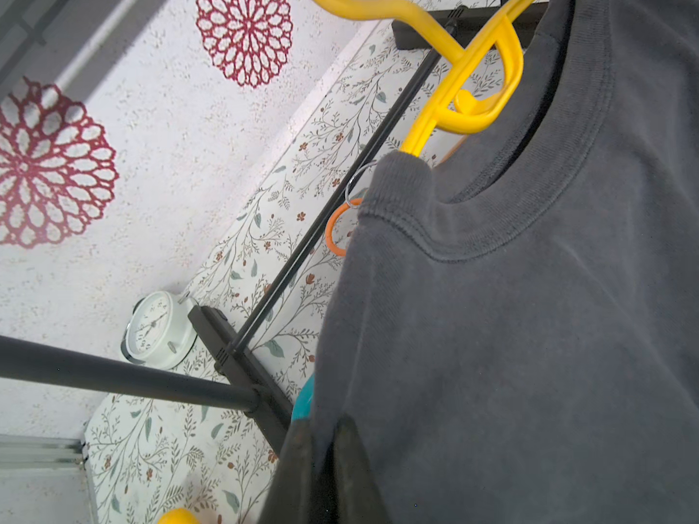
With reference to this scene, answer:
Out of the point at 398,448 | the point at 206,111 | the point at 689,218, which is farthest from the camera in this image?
the point at 206,111

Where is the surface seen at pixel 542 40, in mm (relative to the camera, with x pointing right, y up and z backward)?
(109, 118, -187)

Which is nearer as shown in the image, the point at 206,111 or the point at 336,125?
the point at 206,111

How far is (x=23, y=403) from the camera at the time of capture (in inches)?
19.34

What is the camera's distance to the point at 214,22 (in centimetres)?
45.9

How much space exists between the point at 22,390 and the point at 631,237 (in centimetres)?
74.0

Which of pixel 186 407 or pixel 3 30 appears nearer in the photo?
pixel 3 30

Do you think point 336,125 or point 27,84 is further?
point 336,125

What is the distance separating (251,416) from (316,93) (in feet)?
1.744

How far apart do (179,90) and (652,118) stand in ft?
1.737

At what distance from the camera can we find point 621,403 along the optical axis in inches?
5.16

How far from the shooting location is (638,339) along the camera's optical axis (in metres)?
0.137

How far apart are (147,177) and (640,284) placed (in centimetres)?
56.4

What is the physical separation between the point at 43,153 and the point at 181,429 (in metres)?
0.388

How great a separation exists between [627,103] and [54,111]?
0.562 meters

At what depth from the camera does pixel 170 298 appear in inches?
19.82

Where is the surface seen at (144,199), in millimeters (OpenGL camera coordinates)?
(-322, 93, -491)

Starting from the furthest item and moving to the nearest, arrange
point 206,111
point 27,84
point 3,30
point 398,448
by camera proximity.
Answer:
1. point 206,111
2. point 27,84
3. point 3,30
4. point 398,448

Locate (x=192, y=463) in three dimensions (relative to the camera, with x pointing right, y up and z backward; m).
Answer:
(-0.205, -0.244, -0.422)

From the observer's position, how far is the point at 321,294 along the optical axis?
0.431 meters

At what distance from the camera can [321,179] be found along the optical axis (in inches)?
20.57

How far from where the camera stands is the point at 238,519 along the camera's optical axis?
1.196 ft

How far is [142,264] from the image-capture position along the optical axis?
0.529 m
